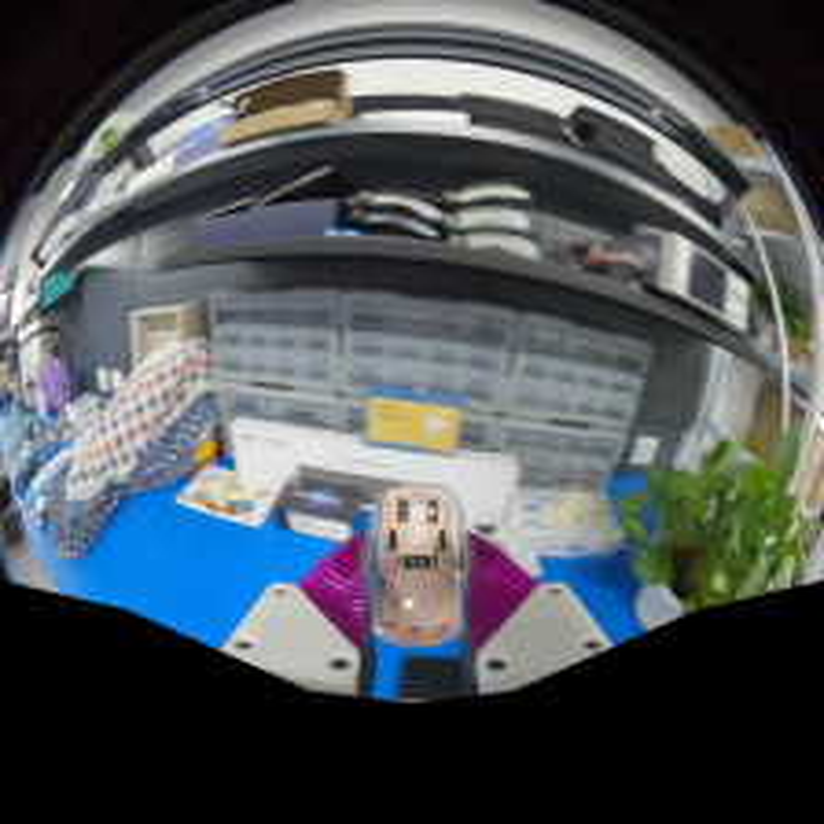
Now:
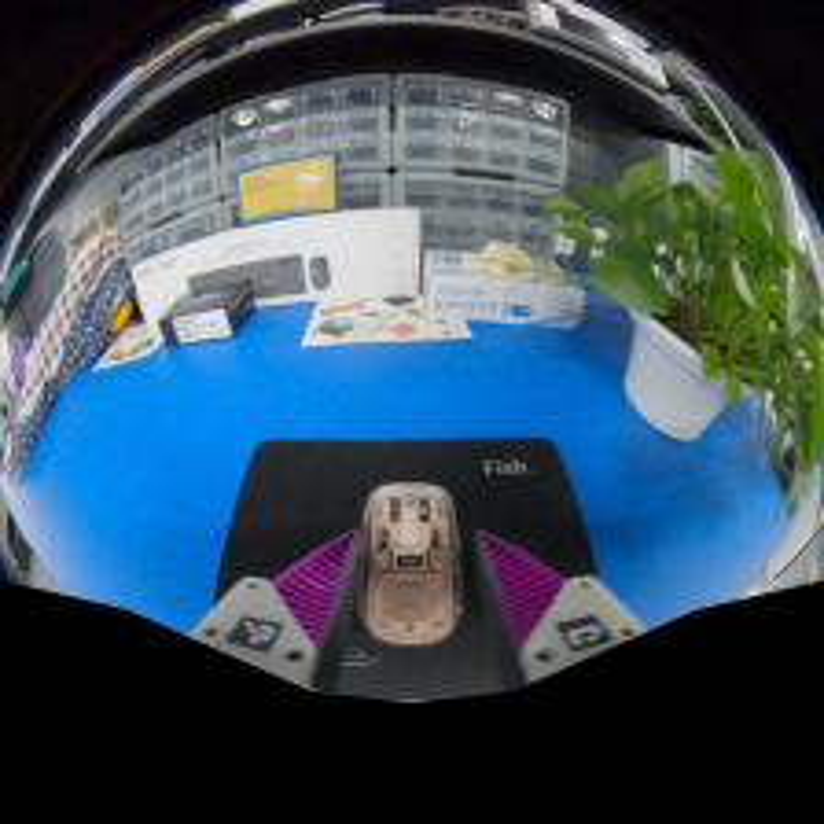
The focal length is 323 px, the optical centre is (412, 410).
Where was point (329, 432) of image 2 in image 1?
[453, 652]
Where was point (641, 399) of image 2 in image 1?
[644, 614]
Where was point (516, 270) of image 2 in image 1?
[580, 521]
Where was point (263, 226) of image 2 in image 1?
[385, 451]
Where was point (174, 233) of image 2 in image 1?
[279, 404]
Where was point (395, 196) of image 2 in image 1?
[497, 438]
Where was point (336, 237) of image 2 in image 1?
[448, 476]
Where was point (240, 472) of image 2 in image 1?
[394, 676]
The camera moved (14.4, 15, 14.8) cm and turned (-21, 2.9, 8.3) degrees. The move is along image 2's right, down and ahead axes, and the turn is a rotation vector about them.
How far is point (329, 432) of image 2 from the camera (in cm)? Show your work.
Match in image 1: (453, 652)
Lens distortion: too large to triangulate
Estimated depth ≈ 27.6 cm
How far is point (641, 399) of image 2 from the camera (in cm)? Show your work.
Match in image 1: (644, 614)
Lens distortion: too large to triangulate
Estimated depth ≈ 28.2 cm
